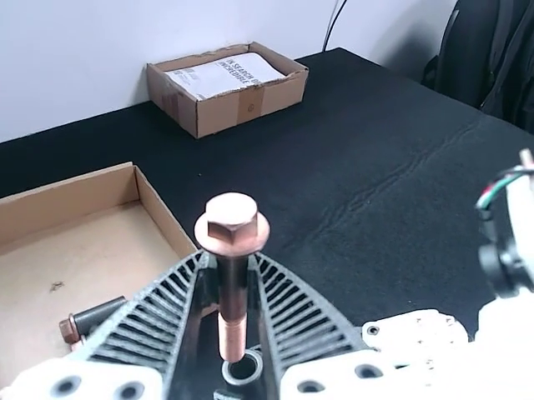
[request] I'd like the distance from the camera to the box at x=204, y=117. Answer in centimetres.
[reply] 44.1 cm
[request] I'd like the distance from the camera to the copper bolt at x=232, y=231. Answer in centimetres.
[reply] 10.0 cm
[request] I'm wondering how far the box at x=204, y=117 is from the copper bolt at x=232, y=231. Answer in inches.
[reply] 14.2 in
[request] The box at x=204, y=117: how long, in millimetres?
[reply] 209 mm
